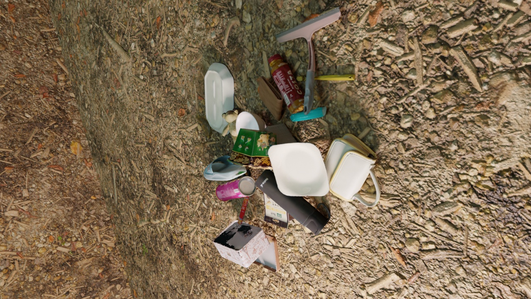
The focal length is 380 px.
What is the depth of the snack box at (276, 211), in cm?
125.7
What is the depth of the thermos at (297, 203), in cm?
115.4
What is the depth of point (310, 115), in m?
1.093
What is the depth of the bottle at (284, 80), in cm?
109.9
